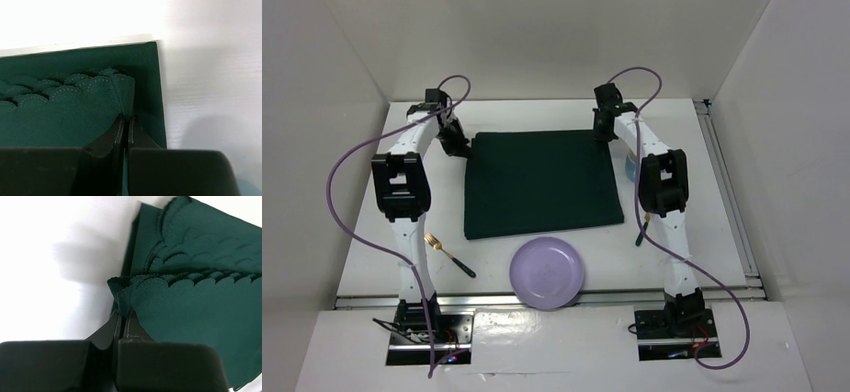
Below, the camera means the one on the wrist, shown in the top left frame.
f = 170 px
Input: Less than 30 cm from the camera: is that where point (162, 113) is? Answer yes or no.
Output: Yes.
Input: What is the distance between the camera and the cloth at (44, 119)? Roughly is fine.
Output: Depth: 0.17 m.
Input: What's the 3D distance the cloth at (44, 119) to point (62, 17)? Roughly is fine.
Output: Estimated: 0.10 m.
